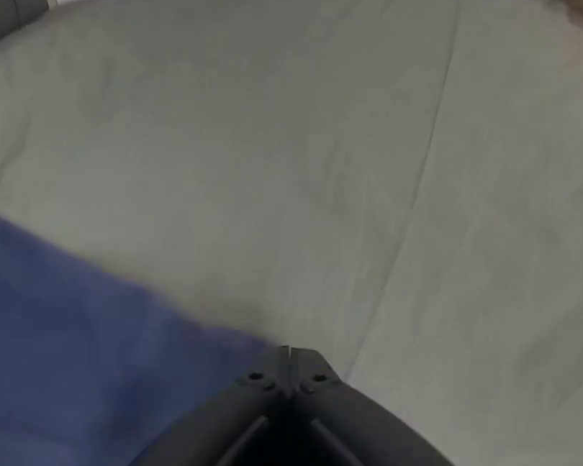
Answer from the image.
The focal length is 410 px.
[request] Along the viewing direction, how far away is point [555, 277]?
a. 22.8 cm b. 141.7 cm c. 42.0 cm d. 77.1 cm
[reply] a.
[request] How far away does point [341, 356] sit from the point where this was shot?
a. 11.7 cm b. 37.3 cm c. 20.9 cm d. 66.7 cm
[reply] c.
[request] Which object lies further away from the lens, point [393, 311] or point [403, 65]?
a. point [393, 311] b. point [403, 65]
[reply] b.
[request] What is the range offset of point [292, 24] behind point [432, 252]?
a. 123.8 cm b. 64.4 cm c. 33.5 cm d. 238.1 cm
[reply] c.
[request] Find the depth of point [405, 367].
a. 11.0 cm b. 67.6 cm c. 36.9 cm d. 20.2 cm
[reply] d.
